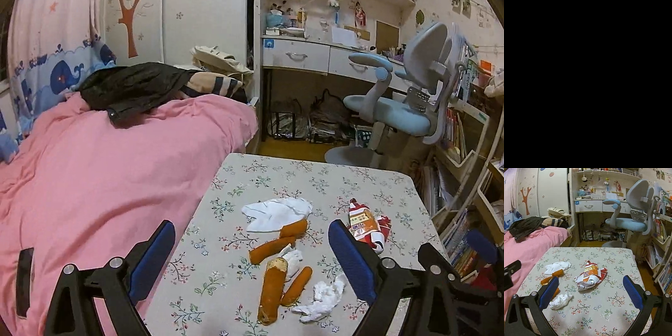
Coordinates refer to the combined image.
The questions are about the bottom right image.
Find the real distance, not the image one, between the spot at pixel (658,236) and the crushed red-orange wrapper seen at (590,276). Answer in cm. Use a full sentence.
The distance separating the spot at pixel (658,236) and the crushed red-orange wrapper seen at (590,276) is roughly 80.1 centimeters.

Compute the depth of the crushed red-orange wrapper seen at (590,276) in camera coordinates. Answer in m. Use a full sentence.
From where the picture was taken, the crushed red-orange wrapper seen at (590,276) is about 0.257 meters away.

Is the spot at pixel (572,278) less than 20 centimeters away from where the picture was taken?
Nope.

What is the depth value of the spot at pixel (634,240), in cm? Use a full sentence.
Seen from the camera, the spot at pixel (634,240) lies at a depth of 90.9 centimeters.

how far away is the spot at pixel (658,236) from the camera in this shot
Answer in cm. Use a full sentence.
The spot at pixel (658,236) lies at roughly 56.2 centimeters from the camera.

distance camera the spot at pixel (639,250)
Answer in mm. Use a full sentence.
The estimated depth of the spot at pixel (639,250) from the camera is 856 millimeters.

